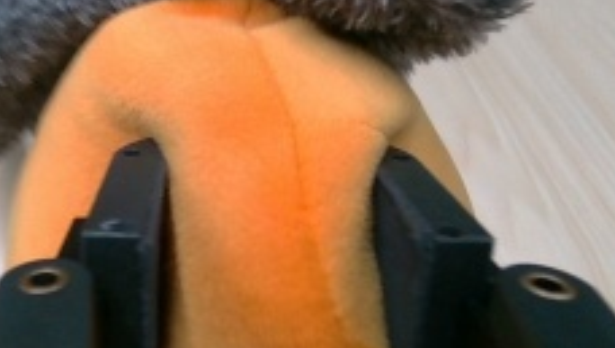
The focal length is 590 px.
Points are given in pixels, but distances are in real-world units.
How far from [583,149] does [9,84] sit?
256mm

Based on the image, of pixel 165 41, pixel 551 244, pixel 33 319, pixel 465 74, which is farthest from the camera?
pixel 465 74

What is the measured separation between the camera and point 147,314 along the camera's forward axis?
7.1 centimetres

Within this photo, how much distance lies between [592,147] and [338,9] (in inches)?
8.75

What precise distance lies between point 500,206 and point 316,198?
0.192 m

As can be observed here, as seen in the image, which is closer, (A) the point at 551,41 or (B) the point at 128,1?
(B) the point at 128,1

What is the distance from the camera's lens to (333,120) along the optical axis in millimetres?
92

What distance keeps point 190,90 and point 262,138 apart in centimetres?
2.2

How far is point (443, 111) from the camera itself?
0.954 ft

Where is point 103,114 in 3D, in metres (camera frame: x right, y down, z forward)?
(-0.034, -0.010, 0.094)

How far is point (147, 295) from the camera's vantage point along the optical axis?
0.231 feet

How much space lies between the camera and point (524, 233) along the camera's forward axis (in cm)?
25.8

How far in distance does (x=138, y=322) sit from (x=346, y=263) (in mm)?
31

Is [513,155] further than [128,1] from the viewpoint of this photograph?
Yes

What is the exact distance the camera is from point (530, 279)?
0.246 ft

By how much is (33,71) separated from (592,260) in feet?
0.737

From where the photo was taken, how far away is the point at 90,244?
67mm

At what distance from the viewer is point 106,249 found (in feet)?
0.222

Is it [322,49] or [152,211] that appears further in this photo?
[322,49]

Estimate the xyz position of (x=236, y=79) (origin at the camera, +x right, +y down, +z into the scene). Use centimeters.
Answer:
(-1.3, -1.8, 10.8)

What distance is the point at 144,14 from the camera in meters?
0.108

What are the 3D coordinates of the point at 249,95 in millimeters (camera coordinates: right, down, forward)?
(-11, -15, 108)

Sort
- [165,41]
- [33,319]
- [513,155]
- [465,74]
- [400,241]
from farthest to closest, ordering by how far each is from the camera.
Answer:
1. [465,74]
2. [513,155]
3. [165,41]
4. [400,241]
5. [33,319]
